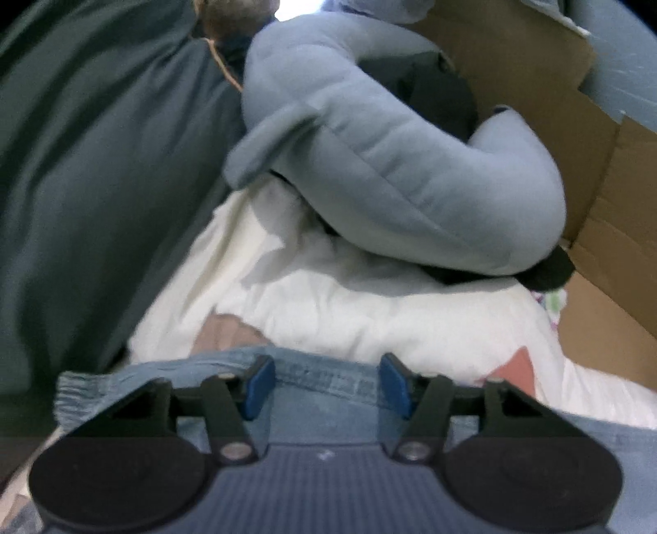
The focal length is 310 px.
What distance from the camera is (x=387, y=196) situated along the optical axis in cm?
14.3

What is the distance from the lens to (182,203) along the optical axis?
209mm

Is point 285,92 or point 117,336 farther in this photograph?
point 117,336

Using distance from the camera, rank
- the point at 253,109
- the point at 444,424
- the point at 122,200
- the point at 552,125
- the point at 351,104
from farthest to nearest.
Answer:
the point at 552,125 → the point at 122,200 → the point at 253,109 → the point at 351,104 → the point at 444,424

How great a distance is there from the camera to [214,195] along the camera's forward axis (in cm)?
22.2

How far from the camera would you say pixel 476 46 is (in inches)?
9.58

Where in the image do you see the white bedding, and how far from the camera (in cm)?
[370,321], 15.7 cm

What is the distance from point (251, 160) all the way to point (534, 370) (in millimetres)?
183

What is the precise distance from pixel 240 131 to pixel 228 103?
0.088ft

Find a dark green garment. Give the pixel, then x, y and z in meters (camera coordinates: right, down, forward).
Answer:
(95, 185), at (-0.166, -0.070, 0.162)

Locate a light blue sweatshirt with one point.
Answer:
[325,407]

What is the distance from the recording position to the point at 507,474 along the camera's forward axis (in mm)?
45

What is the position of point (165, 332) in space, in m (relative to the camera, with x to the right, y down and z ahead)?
(-0.112, 0.035, 0.187)

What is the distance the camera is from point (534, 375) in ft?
0.430

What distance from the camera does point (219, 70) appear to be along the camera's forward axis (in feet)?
0.646

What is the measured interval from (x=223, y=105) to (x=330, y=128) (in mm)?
131

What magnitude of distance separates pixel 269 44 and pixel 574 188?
0.382 meters

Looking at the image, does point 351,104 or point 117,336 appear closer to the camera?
point 351,104

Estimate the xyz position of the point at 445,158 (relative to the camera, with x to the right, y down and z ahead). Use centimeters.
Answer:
(5.8, -6.1, 13.2)

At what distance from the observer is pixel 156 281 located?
21.0 cm
